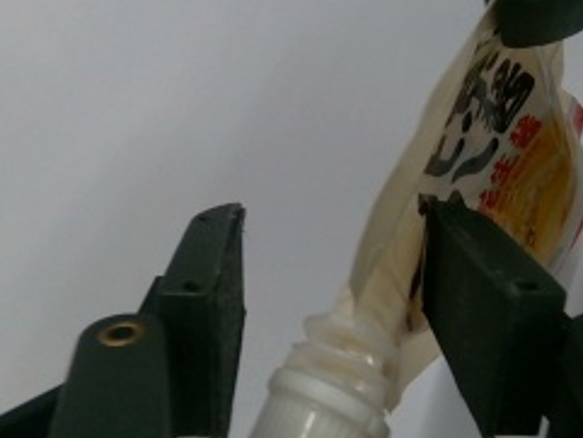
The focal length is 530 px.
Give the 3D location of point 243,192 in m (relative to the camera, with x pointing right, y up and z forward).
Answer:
(-0.023, 0.012, 0.246)

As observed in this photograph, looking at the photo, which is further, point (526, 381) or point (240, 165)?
point (240, 165)

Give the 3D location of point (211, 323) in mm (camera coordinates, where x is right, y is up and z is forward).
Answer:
(-12, -16, 78)

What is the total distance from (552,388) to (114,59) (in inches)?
11.35

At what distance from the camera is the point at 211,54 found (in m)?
0.290

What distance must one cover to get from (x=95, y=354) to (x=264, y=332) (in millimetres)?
148

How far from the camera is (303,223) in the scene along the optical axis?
234 mm

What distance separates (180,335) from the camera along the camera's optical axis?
0.257ft

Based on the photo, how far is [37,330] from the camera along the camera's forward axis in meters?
0.228

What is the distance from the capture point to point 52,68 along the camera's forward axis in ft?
0.995

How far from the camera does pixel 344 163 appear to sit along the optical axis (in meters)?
0.246

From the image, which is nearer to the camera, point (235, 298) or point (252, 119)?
point (235, 298)

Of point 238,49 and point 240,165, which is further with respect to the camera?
point 238,49

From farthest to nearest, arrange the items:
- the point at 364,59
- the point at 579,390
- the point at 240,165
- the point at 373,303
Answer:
the point at 364,59
the point at 240,165
the point at 373,303
the point at 579,390

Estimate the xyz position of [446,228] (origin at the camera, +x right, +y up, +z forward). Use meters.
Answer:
(0.028, -0.002, 0.095)

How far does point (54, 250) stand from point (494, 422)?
220mm

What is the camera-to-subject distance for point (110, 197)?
255 mm

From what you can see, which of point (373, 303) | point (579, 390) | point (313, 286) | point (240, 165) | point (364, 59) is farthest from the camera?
point (364, 59)

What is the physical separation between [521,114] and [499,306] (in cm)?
7.2

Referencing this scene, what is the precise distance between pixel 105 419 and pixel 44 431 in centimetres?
1.7

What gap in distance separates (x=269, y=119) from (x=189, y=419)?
200 mm

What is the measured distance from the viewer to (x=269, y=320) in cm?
21.6

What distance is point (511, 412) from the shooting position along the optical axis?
7.8 centimetres
